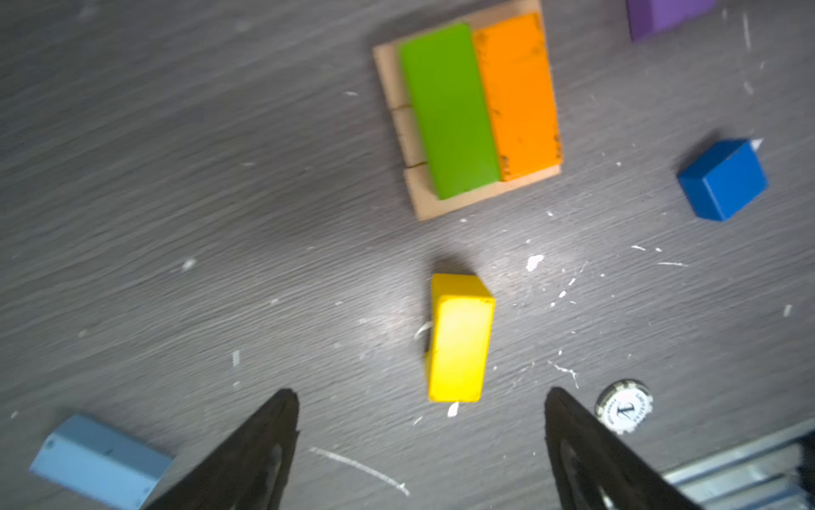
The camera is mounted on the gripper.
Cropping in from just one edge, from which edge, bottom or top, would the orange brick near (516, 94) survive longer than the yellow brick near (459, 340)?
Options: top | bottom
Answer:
bottom
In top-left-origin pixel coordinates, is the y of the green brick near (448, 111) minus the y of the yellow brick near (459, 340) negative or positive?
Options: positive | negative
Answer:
negative
